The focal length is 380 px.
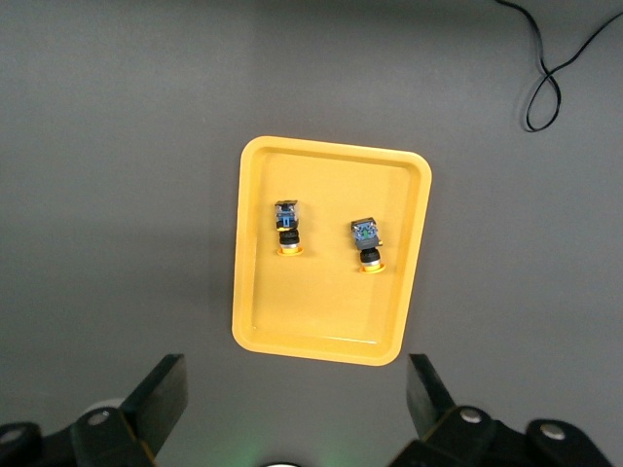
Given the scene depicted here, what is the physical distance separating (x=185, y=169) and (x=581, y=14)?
1.876 feet

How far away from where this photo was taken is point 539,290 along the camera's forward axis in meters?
0.576

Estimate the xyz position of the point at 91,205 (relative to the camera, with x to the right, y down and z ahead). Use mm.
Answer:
(-346, -45, 580)

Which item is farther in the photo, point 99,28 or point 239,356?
point 239,356

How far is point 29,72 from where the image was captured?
21.07 inches

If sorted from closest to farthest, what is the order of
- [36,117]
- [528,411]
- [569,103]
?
[569,103] → [36,117] → [528,411]

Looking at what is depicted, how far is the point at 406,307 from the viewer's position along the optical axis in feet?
1.854

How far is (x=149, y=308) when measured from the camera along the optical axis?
0.620m

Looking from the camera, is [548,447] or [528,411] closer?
[548,447]

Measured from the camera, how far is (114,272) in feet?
1.991

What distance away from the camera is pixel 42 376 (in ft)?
2.184

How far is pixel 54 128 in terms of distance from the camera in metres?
0.554

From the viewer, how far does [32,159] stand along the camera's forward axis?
0.567 meters

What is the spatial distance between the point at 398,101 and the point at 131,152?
0.394 m

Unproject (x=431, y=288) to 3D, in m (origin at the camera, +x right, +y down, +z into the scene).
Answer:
(0.183, 0.083, 0.585)

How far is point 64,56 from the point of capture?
52.7 centimetres

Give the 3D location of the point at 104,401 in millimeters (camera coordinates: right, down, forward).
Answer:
(-377, 300, 672)

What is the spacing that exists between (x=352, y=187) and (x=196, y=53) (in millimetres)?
287

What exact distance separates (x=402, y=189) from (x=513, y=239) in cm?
18.5

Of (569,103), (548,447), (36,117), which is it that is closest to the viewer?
(548,447)

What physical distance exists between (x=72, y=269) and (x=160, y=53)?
1.211 feet

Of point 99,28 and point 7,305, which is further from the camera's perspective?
point 7,305

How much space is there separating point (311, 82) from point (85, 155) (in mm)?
354
